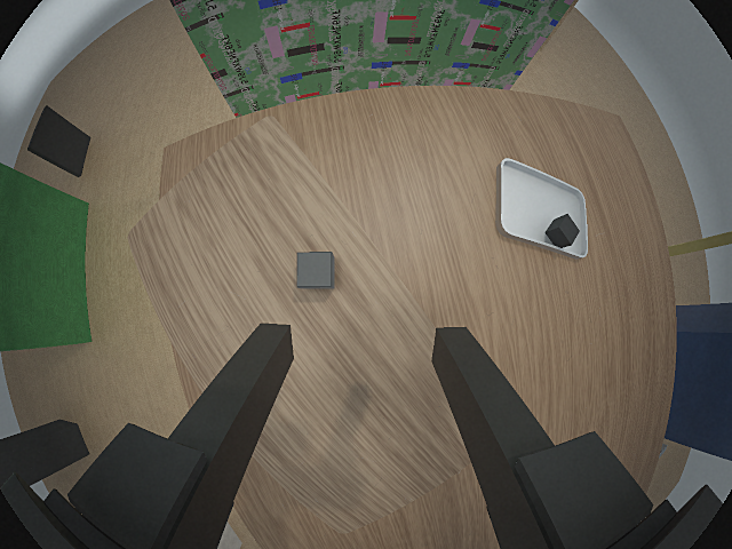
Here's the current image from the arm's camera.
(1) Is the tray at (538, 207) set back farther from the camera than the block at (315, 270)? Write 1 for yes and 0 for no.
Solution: 1
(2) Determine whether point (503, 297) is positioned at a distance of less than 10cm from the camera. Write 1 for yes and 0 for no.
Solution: 0
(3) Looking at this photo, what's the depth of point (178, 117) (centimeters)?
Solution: 108.5cm
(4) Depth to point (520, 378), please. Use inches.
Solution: 9.3in
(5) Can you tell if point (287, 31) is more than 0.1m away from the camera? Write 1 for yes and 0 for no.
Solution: 1
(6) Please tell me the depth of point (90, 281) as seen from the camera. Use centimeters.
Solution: 96.1cm
